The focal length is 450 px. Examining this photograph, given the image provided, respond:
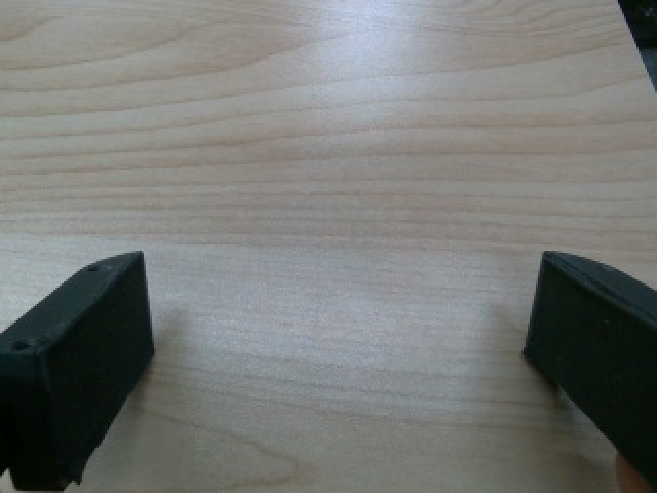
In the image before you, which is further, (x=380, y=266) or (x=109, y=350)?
(x=380, y=266)

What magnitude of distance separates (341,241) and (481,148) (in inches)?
2.00

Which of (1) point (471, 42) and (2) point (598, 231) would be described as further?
(1) point (471, 42)

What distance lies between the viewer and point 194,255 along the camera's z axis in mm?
109

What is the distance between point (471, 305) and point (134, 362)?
0.075 metres

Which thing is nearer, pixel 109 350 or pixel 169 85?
pixel 109 350

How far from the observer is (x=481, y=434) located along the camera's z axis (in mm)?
93

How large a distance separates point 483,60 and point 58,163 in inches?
5.25

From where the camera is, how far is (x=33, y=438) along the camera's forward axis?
5.8 centimetres

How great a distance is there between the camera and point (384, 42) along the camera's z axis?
0.149 m

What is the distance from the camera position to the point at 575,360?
7.9cm

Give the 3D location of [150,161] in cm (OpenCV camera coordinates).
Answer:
(-5.0, -2.4, 12.2)

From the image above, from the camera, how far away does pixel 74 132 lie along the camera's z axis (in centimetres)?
12.5

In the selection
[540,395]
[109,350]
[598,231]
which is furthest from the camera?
[598,231]

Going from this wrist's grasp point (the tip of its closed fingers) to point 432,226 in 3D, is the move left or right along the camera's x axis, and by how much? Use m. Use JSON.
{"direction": "right", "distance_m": 0.024}

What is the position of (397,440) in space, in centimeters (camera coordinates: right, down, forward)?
(1.4, 4.0, 9.2)

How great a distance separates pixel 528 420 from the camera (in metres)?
0.095

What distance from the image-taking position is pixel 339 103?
0.135 metres

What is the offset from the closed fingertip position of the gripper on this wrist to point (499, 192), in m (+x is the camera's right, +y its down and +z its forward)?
(0.044, -0.023, 0.010)

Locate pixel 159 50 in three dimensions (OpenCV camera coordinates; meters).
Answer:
(-0.056, -0.064, 0.143)

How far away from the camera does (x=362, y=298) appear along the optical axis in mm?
106

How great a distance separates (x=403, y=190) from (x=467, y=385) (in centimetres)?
5.2

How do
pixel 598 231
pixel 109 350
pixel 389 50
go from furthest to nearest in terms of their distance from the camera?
pixel 389 50, pixel 598 231, pixel 109 350

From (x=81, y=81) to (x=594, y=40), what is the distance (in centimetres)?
16.8

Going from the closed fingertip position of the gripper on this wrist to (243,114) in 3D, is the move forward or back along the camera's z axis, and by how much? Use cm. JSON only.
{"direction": "forward", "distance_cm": 1.9}

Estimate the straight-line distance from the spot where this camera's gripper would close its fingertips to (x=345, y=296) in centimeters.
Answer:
0.8

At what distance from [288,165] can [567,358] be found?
8.0cm
